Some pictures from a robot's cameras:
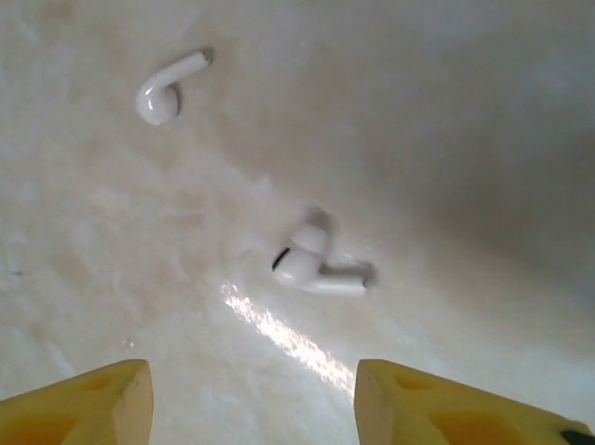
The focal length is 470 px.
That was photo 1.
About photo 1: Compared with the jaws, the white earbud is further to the left in the image.
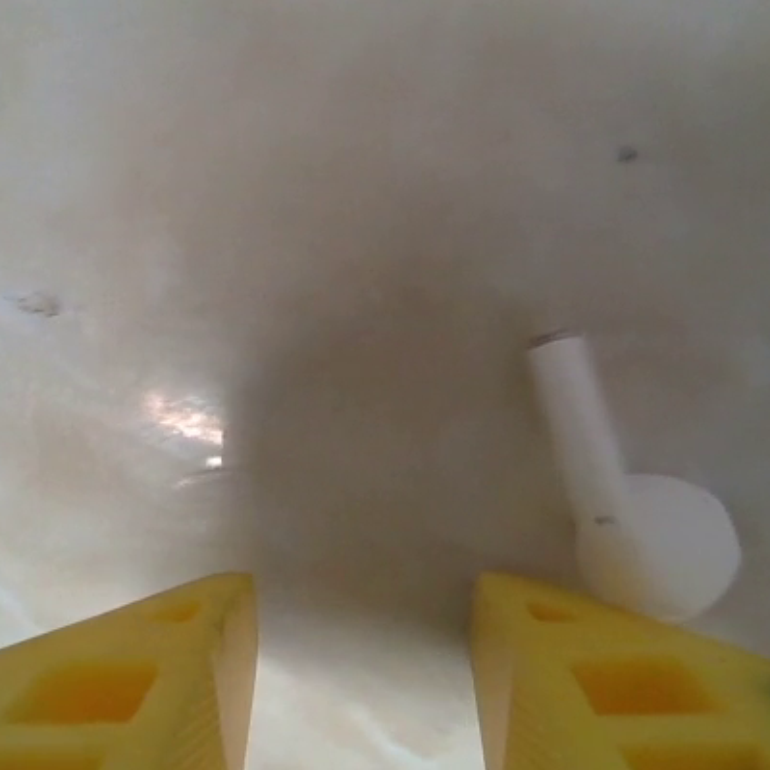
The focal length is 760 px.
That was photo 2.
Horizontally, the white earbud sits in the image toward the right.
